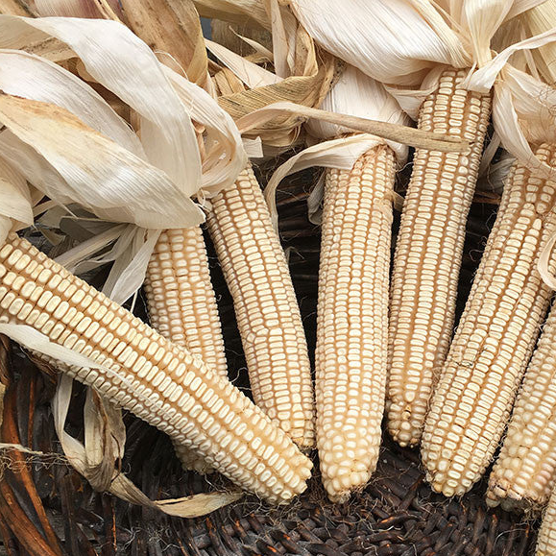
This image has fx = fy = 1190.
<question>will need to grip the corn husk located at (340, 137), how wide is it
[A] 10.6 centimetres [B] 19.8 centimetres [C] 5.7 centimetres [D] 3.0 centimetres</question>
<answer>C</answer>
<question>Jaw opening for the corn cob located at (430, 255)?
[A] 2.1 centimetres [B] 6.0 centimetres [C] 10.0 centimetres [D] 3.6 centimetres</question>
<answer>D</answer>
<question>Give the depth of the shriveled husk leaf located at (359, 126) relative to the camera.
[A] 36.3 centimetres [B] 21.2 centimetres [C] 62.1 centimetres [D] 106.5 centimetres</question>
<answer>C</answer>
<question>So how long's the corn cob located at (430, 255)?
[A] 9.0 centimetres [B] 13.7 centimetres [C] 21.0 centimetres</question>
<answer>C</answer>
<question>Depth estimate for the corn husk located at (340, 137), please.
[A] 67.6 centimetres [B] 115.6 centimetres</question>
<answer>A</answer>
